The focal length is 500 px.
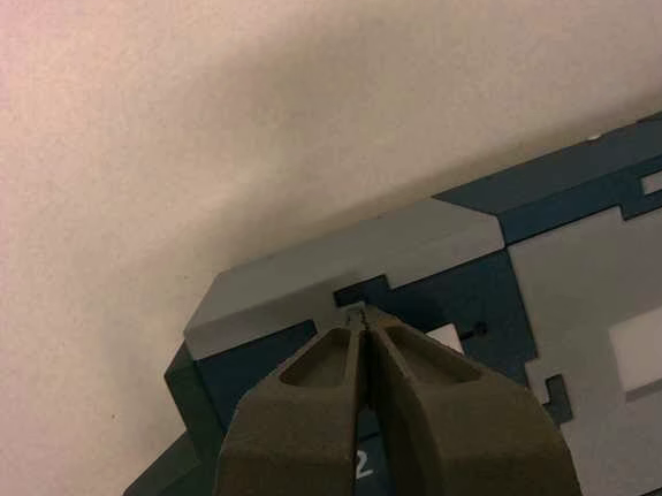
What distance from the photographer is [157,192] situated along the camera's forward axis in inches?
8.69

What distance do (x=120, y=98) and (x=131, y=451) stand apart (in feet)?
0.55

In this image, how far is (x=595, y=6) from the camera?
0.22 meters

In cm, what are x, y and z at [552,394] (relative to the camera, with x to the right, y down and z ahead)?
(7.0, 4.6, 15.8)

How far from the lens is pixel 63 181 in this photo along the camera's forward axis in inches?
8.55

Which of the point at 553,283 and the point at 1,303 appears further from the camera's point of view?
the point at 1,303

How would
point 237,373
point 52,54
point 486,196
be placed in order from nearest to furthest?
1. point 237,373
2. point 486,196
3. point 52,54

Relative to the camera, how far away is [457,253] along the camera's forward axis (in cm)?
14.7

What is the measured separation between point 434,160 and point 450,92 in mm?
31

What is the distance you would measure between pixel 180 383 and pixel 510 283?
0.337 feet

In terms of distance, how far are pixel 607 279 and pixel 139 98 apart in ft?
0.63

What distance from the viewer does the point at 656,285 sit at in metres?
0.15

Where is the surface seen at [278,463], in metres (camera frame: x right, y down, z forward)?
(-0.007, 0.030, 0.070)

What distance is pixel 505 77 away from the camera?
222 millimetres

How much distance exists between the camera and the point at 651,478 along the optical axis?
0.17 meters

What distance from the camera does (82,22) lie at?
0.677 feet

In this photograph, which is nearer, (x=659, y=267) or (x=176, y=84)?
(x=659, y=267)
